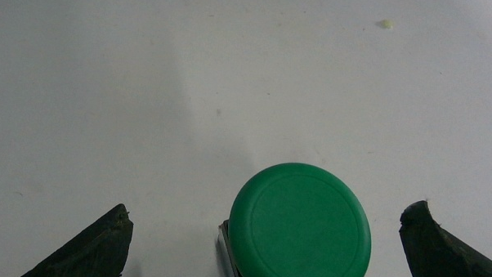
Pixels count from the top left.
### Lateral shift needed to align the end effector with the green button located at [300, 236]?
Right: 0.8cm

